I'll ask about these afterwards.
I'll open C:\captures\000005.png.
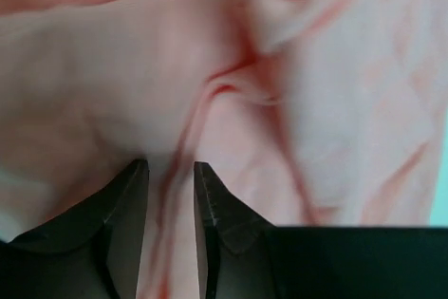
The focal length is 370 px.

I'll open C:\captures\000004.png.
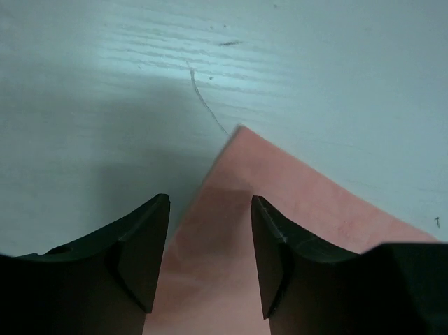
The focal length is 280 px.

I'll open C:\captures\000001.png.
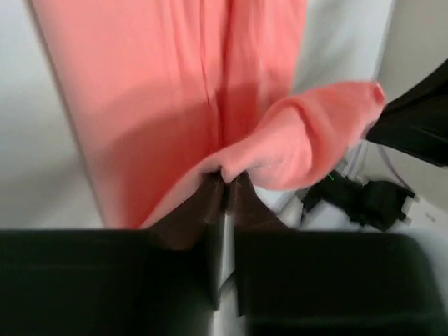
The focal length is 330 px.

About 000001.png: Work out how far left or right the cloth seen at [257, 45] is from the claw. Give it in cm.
Right by 1.6 centimeters.
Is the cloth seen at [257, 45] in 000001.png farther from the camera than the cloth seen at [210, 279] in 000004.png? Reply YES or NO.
YES.
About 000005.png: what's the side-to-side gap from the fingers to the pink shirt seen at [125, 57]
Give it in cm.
Left by 1.5 centimeters.
